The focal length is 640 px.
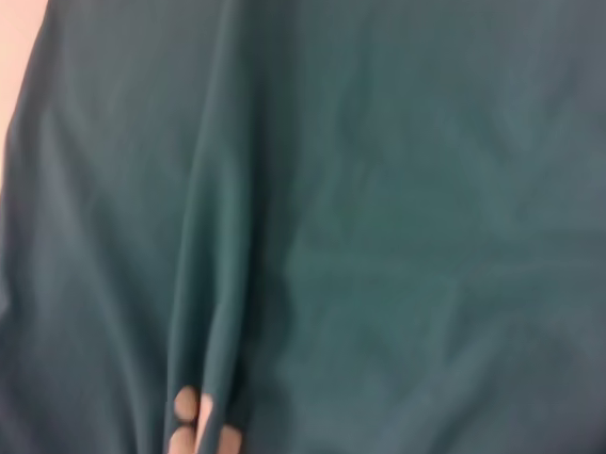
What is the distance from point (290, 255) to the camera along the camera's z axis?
11.15 inches

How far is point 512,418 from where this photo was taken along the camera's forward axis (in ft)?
0.751

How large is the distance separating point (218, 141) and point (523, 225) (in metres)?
0.137

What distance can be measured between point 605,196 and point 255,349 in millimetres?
151

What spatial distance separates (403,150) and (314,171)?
0.136 ft

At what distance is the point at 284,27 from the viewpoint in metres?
0.332

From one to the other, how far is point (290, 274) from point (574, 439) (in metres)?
0.126

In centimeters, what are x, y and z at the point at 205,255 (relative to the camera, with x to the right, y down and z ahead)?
(-4.3, 1.2, 28.3)

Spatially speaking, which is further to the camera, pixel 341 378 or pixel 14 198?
pixel 14 198

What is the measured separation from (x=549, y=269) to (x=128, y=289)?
188 mm

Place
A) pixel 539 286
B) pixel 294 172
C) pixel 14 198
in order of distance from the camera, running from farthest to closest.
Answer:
1. pixel 14 198
2. pixel 294 172
3. pixel 539 286

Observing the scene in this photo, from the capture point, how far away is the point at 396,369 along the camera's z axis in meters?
0.251

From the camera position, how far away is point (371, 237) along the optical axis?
274 millimetres

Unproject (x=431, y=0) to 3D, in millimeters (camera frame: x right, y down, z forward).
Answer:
(61, -107, 307)

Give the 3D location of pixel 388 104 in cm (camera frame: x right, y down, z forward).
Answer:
(3.9, -5.6, 29.5)

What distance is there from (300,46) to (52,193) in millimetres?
153

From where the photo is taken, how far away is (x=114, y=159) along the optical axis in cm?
34.3

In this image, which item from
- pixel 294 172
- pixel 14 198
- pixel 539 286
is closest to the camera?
pixel 539 286

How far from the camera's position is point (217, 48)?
317 millimetres

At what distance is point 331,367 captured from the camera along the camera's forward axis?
0.854 ft

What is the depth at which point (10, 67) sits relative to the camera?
40.4cm

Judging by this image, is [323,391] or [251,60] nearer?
[323,391]
